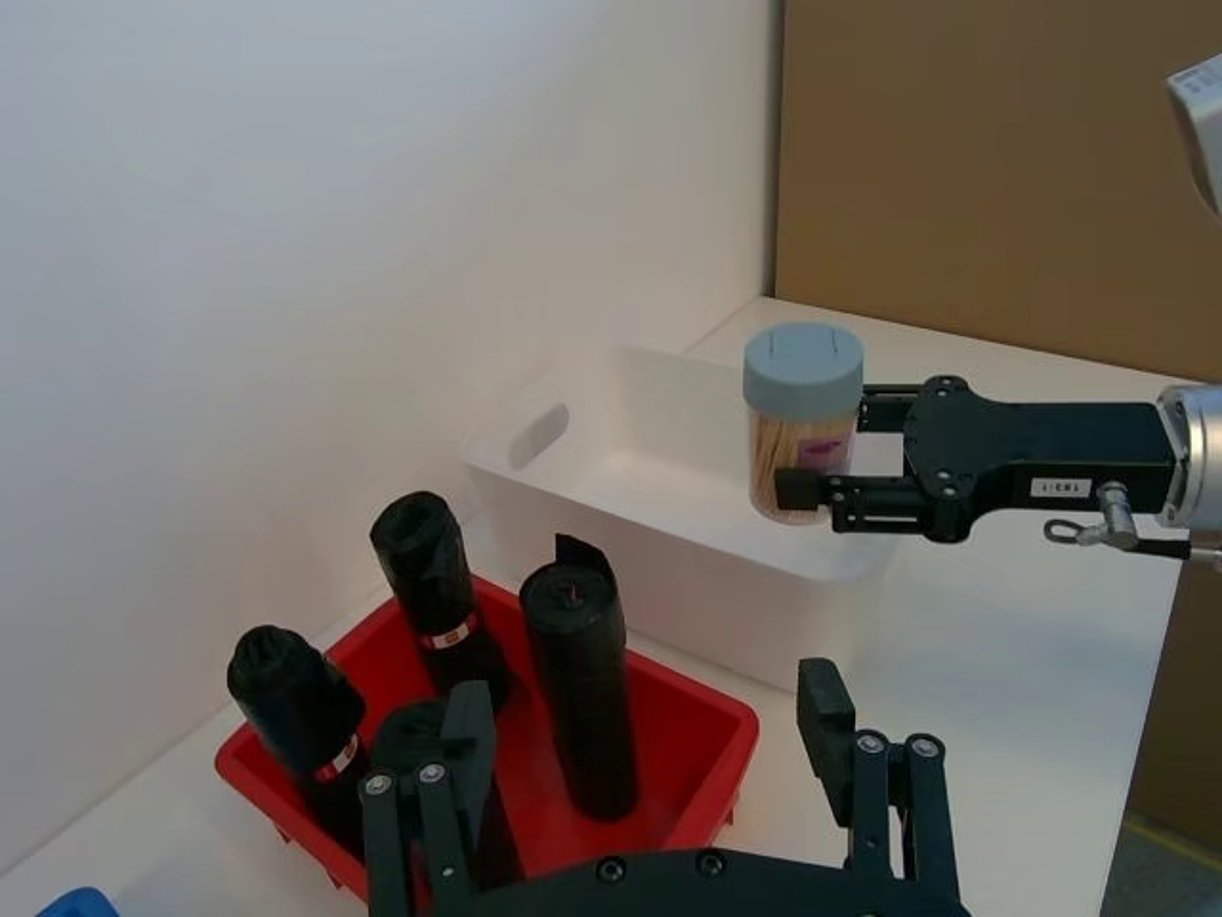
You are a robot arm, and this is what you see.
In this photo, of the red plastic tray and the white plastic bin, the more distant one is the white plastic bin.
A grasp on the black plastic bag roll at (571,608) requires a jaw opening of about 39 millimetres.
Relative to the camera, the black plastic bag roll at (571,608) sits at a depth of 336 millimetres.
